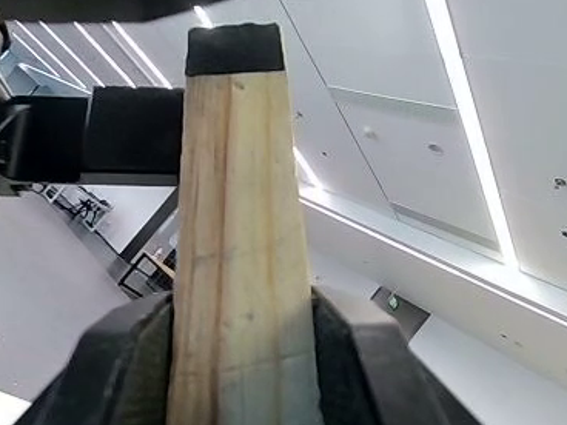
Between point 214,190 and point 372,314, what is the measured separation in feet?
0.150

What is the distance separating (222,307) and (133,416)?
30 millimetres

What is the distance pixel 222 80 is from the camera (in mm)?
120

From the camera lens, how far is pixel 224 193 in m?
0.105

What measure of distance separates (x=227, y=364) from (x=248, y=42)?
85 mm

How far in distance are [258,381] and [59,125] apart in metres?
0.103

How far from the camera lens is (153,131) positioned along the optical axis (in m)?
0.141

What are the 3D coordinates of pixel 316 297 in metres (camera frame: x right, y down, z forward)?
(0.006, 0.017, 0.092)

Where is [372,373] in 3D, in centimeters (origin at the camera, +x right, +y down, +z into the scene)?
(1.2, 2.3, 6.5)

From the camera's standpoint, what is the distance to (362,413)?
62 mm

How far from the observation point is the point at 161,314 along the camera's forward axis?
0.082m

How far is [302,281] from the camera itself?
0.095 metres

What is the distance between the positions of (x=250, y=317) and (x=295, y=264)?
15 millimetres

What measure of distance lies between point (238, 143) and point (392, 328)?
58 millimetres

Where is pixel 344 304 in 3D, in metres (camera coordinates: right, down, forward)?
(0.011, 0.017, 0.084)

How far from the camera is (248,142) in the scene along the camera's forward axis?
11.2 centimetres

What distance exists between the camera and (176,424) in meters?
0.078

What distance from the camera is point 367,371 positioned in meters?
0.065
